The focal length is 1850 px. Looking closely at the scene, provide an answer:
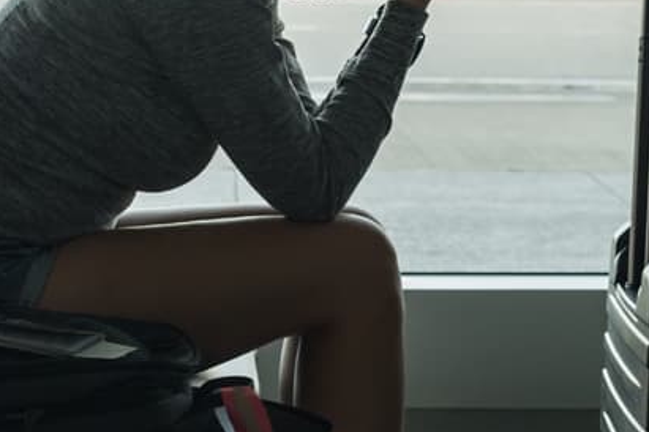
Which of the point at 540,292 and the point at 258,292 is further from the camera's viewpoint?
the point at 540,292

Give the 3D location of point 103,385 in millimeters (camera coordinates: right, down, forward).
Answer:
(-201, 155, 1683)

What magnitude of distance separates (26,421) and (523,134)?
7.42 ft

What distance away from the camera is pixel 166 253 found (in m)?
1.93

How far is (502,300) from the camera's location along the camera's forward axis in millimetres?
3508

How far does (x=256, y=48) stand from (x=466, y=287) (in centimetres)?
175

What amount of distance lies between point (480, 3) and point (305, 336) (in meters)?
1.73

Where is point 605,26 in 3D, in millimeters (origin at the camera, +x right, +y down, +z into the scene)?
(549, -372, 3610)

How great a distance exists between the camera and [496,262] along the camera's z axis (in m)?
3.70

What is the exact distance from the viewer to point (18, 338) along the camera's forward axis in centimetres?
171

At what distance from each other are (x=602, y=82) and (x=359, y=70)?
1855mm

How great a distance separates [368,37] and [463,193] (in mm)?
1820

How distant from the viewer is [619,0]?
11.8 feet

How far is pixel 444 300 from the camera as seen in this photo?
11.5ft

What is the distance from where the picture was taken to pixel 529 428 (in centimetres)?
345

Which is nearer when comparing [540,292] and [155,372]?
[155,372]

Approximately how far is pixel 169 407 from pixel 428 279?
6.19ft

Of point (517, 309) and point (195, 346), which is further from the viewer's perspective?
point (517, 309)

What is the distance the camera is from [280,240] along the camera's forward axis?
1943 mm

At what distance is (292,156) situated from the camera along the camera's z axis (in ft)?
6.15

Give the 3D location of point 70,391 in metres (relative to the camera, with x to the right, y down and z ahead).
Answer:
(-0.23, 0.16, 1.67)
